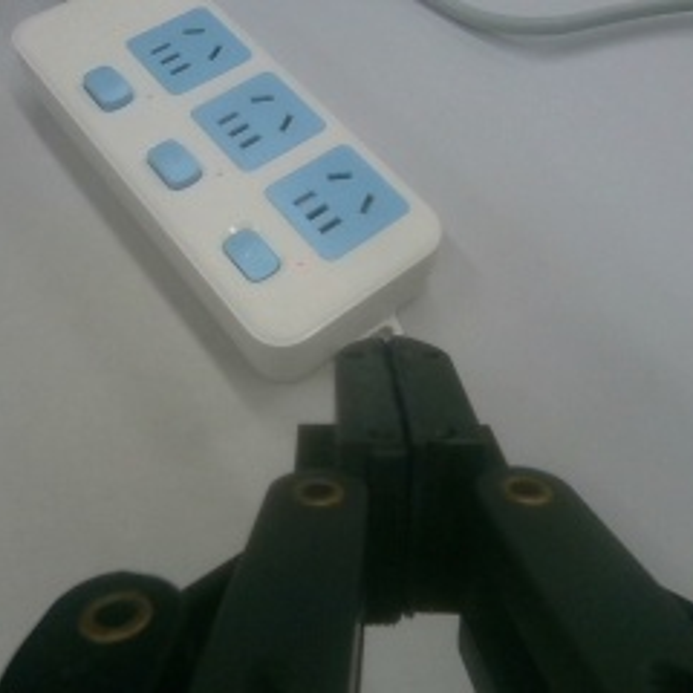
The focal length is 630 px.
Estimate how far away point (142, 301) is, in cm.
21.1
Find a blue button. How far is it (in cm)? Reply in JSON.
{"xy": [249, 252], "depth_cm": 18.7}
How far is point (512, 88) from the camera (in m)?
0.260
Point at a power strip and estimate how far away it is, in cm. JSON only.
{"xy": [295, 235], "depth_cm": 19.0}
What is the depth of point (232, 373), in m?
0.202
